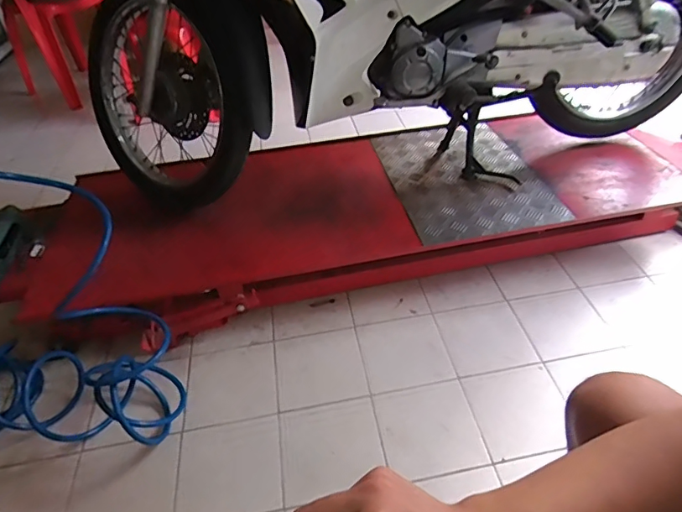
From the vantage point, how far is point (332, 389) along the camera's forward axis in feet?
3.486

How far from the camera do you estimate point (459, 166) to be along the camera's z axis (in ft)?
4.528

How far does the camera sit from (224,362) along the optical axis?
43.83 inches

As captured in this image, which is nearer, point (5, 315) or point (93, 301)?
point (93, 301)

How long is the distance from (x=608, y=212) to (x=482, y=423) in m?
0.653

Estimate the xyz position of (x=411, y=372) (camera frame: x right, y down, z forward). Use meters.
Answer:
(0.159, 0.262, 1.078)

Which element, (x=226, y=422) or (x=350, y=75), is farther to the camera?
(x=350, y=75)

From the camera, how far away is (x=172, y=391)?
3.477 feet

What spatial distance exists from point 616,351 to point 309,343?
73.2 centimetres

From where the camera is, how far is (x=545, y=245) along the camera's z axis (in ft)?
4.121

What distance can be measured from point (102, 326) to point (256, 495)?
56.1cm

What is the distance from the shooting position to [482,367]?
1074 millimetres

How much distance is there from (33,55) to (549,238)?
2452 millimetres

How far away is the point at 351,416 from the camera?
1.006 metres

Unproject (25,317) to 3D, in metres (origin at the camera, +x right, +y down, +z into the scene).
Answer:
(-0.660, 0.130, 1.047)

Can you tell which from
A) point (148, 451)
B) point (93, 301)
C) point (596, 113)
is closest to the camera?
point (148, 451)

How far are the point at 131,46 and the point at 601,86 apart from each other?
127.1 centimetres

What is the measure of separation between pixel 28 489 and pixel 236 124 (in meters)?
0.840

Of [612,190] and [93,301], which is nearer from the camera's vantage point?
[93,301]

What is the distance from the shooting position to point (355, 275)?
49.47 inches

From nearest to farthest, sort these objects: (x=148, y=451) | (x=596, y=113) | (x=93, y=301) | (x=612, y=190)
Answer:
(x=148, y=451), (x=93, y=301), (x=612, y=190), (x=596, y=113)

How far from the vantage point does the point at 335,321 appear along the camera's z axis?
3.941 ft

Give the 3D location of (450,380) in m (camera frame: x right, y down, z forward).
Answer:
(0.242, 0.276, 1.055)
